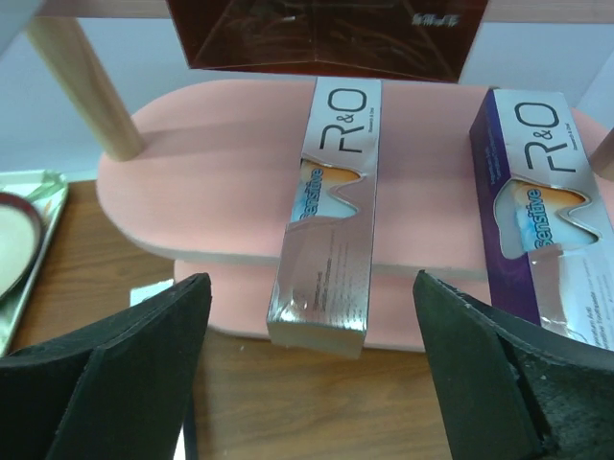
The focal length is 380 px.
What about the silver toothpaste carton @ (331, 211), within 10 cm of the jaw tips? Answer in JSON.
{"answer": true}

